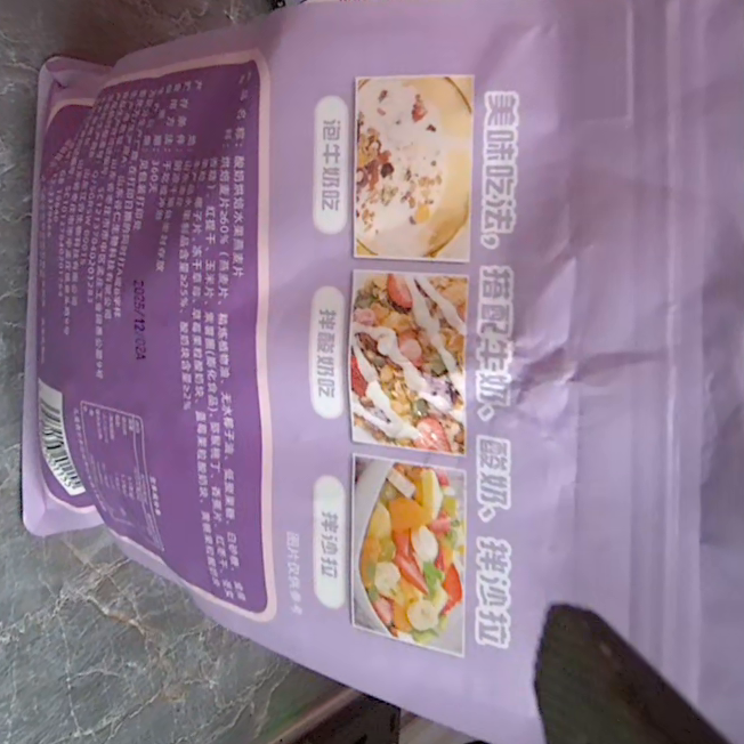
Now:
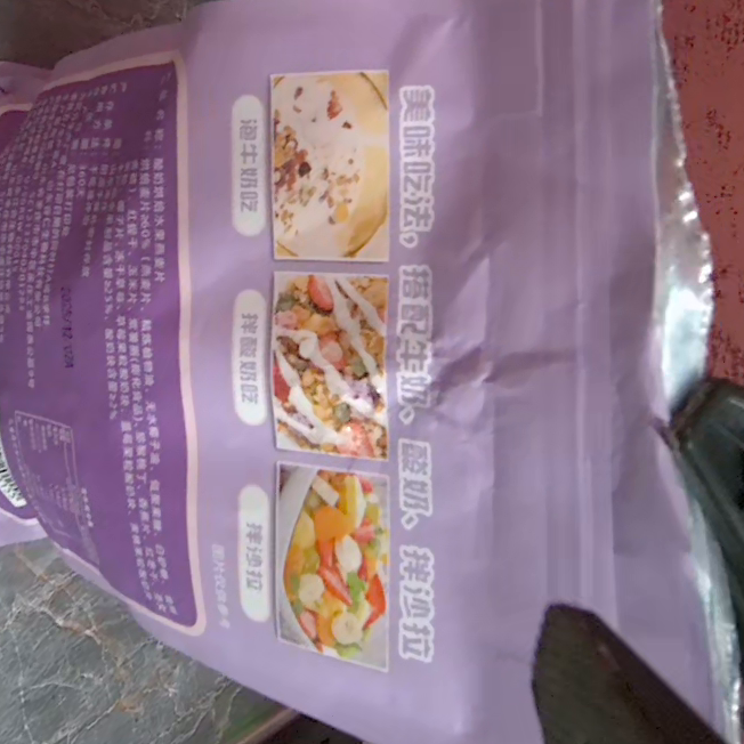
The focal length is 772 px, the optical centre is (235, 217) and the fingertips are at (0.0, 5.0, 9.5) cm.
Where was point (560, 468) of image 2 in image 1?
[647, 464]
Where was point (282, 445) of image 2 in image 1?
[358, 438]
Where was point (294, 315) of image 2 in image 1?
[373, 312]
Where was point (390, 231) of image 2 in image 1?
[471, 232]
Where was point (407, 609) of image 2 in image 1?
[484, 598]
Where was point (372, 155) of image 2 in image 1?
[455, 158]
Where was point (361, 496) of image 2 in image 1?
[437, 489]
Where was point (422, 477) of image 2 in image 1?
[501, 472]
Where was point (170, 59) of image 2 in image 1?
[250, 59]
